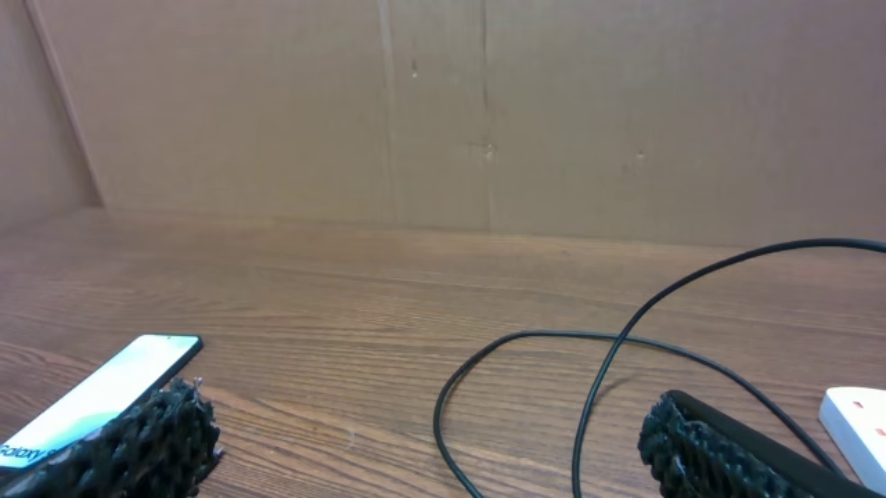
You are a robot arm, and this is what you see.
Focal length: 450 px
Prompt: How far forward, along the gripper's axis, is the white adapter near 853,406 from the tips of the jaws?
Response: Roughly 0.149 m

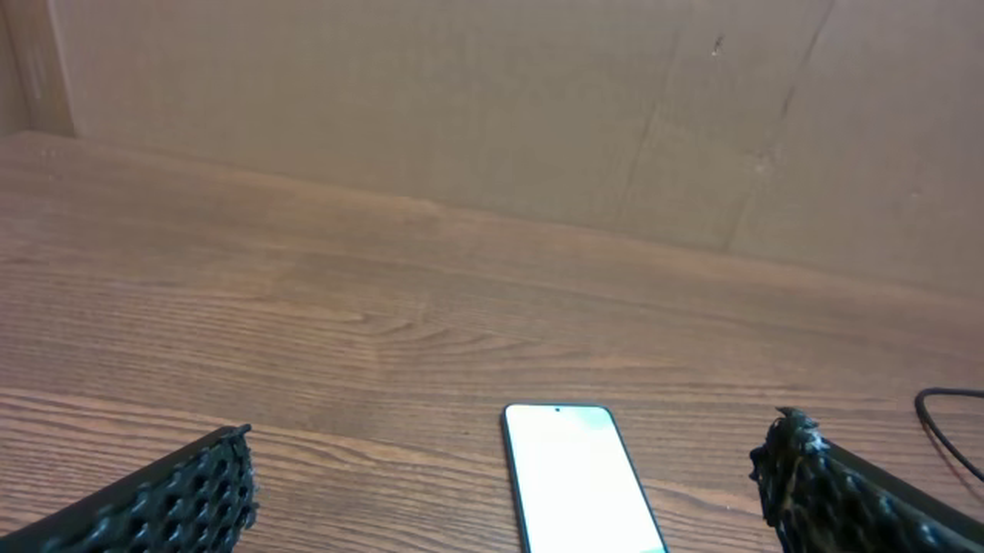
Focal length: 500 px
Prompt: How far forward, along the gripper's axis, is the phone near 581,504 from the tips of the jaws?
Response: Roughly 0.120 m

